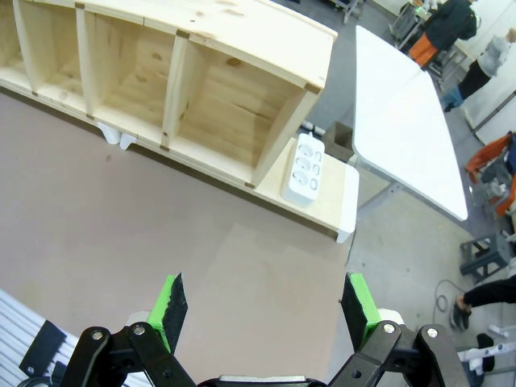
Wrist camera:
1. How wide does the small white power strip measure?
A: 11.2 cm
B: 7.3 cm
C: 17.3 cm
B
